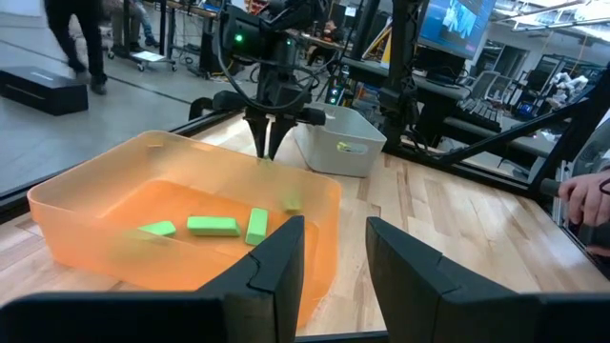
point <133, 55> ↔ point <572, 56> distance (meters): 4.3
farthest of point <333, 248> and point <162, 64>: point <162, 64>
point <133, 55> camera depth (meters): 3.1
